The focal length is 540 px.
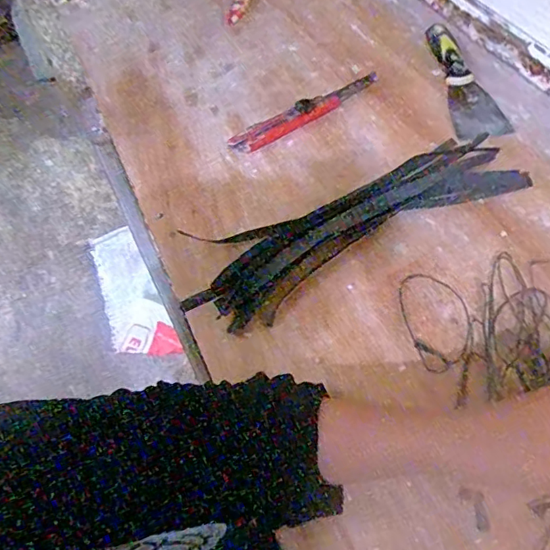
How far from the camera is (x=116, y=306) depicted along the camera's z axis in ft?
4.63

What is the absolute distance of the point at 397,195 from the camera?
0.51 meters

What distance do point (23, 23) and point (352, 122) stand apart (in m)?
1.67

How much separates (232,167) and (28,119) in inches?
63.44

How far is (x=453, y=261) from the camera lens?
0.48 metres

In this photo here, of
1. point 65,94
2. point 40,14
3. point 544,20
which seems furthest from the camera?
point 65,94

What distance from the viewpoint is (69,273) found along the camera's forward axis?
1502mm

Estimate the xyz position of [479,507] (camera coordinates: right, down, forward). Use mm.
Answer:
(137, 156, 359)

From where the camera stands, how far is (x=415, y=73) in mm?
636

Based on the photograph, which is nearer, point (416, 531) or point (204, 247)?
point (416, 531)

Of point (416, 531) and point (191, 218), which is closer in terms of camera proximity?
point (416, 531)

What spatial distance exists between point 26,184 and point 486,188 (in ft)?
5.19

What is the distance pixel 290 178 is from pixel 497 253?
0.21 m

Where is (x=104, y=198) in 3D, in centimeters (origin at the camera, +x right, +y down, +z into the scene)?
(-52.7, -23.5, 165.3)

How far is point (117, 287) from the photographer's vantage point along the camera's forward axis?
4.751 feet

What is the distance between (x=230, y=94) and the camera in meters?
0.63

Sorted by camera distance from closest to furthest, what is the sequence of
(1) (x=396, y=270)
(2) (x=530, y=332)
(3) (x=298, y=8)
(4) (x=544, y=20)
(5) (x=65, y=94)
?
(2) (x=530, y=332) → (1) (x=396, y=270) → (4) (x=544, y=20) → (3) (x=298, y=8) → (5) (x=65, y=94)

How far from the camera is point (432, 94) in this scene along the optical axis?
0.61 meters

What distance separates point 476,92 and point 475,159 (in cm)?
12.4

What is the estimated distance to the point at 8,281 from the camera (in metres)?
1.50

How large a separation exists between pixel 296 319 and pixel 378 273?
0.09 metres

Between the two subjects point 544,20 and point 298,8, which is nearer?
point 544,20

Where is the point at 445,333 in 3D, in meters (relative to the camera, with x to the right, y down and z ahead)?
(0.140, 0.048, 0.440)
